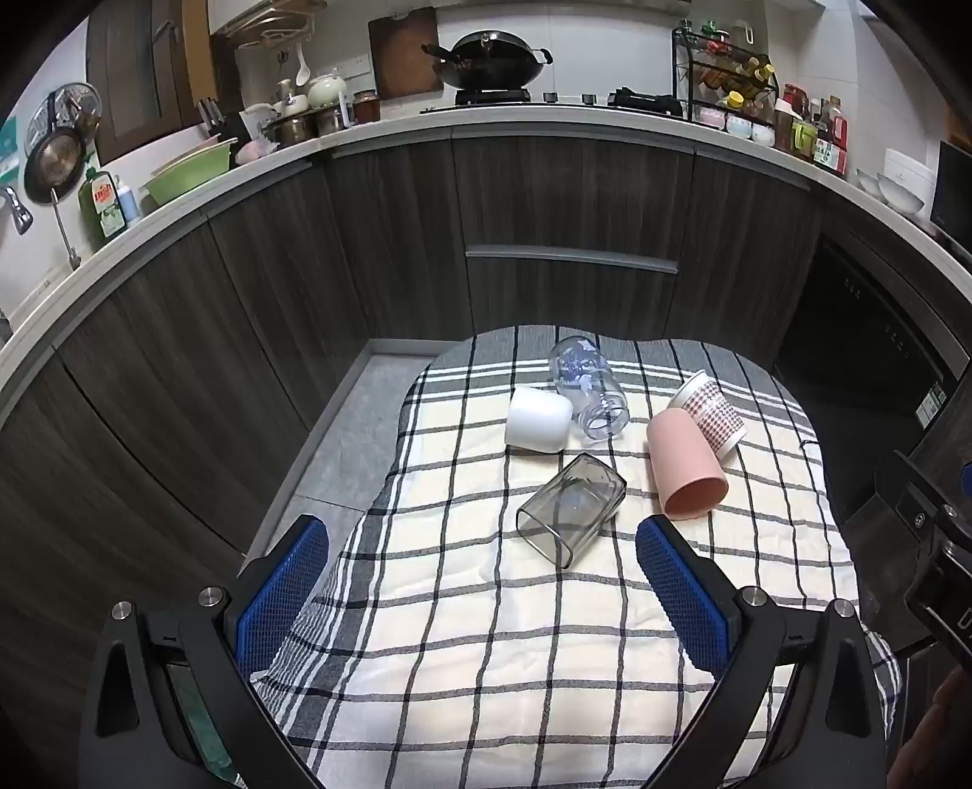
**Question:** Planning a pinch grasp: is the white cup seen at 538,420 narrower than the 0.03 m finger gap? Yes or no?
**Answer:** No.

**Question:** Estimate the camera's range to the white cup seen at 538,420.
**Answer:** Around 0.386 m.

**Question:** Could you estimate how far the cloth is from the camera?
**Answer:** Around 0.276 m.

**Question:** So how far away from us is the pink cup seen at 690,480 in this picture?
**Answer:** Around 0.313 m.

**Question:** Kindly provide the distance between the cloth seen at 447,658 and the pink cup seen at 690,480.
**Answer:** Around 0.277 m.

